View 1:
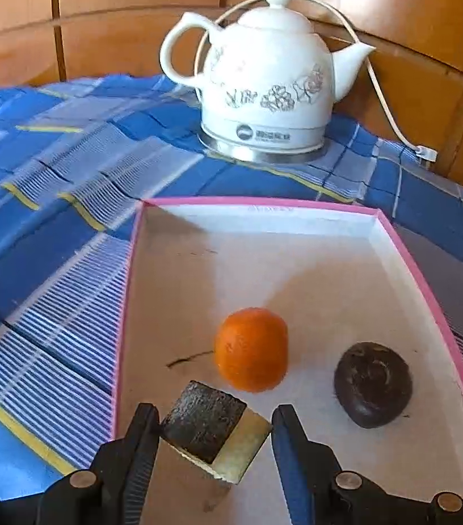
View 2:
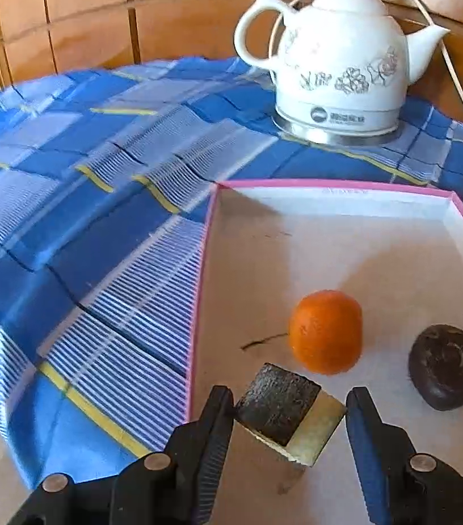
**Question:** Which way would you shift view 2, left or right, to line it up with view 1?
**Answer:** Left

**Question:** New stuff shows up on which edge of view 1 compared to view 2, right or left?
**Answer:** Right

